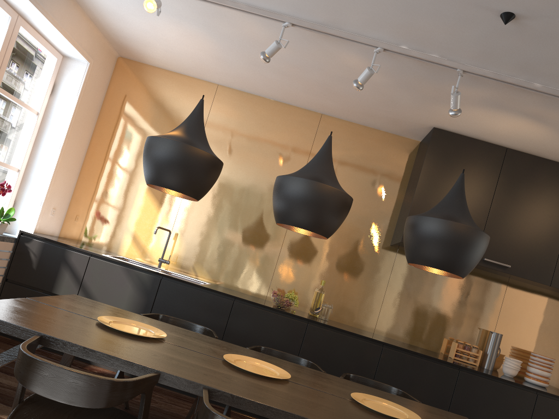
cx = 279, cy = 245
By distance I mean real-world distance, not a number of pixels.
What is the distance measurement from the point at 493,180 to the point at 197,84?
2.92 meters

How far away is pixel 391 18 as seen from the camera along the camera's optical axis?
283 centimetres

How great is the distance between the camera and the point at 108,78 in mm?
4804

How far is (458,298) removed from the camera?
456 cm

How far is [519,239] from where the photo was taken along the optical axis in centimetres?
411

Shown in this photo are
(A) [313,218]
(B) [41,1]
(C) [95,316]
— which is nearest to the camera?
(A) [313,218]

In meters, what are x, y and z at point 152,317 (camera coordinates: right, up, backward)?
(-0.85, -0.48, -3.21)

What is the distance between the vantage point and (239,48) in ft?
12.6

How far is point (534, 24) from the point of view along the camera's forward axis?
8.20ft

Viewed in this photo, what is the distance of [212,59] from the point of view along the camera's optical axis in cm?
422

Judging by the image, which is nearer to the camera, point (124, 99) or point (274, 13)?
point (274, 13)

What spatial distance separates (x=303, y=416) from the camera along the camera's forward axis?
1.84 m

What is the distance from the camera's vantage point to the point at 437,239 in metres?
2.26

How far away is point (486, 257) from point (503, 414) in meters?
1.27

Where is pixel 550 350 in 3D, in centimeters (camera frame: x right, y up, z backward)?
(253, -98, -450)

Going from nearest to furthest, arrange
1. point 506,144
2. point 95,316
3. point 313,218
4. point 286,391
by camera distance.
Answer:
1. point 286,391
2. point 313,218
3. point 95,316
4. point 506,144

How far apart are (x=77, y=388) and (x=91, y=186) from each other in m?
3.55

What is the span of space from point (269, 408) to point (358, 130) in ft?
11.3

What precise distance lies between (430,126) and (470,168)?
1.65ft

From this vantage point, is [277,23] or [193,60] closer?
[277,23]

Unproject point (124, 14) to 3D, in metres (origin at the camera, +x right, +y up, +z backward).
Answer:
(-1.24, 1.85, -3.85)

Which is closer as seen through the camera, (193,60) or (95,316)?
(95,316)

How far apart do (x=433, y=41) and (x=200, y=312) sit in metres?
2.59
